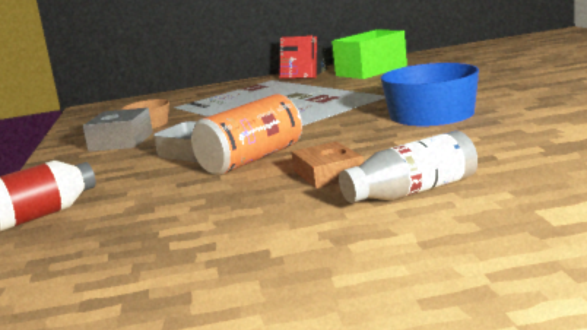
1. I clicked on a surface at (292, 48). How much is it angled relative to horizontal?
Around 74 deg
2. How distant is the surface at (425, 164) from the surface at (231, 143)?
Around 21.4 centimetres
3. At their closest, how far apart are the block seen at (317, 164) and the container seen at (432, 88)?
Around 13.6 centimetres
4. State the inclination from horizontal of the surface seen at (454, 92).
Around 82 deg
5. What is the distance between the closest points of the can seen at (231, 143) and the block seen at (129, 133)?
Around 16.4 centimetres
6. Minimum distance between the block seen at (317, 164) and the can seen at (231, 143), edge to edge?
Around 4.1 centimetres
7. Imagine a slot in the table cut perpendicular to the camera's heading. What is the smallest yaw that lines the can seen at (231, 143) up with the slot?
Around 46 deg
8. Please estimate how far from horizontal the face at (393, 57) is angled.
Around 90 deg
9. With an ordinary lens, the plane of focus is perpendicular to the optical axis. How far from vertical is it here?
Around 19 deg
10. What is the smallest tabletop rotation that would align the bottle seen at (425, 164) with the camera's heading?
Around 67 deg
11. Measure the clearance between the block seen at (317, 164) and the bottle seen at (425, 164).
Around 4.0 centimetres
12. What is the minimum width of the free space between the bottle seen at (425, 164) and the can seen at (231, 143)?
Around 14.9 centimetres
